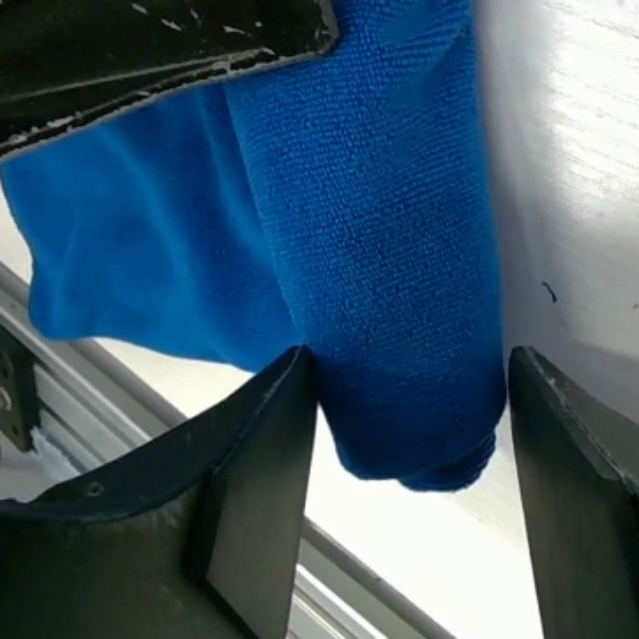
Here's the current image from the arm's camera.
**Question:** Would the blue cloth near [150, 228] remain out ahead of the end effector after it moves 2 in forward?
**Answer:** Yes

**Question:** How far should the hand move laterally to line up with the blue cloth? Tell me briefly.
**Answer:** Roughly 3.3 in to the left for the blue cloth.

